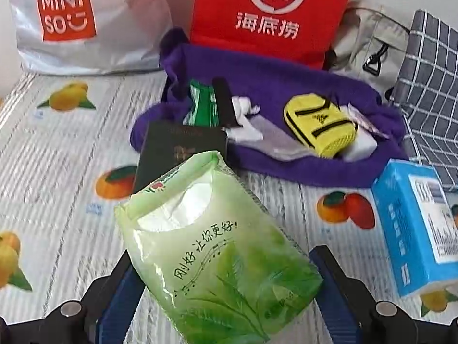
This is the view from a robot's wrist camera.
If this photo were turned upside down, would the green sachet near (204, 244) show up to the left or right of the yellow pouch?
A) left
B) right
B
If the yellow pouch and the green sachet near (204, 244) swapped places, on which side of the green sachet near (204, 244) would the yellow pouch then be in the image, right or left?
A) right
B) left
B
To centre the white plastic bag near (89, 7) in the photo, should the camera be panned right or left?
A) right
B) left
B
To get the yellow pouch sharp after focusing on the green sachet near (204, 244), would the focus have to move farther out?
A) yes
B) no
A
From the viewpoint of someone looking out from the camera, is the white plastic bag near (89, 7) on their right or left?
A) right
B) left
B
Scanning this photo from bottom to top, which do you reach first, the yellow pouch or the green sachet near (204, 244)?
A) the green sachet
B) the yellow pouch
A
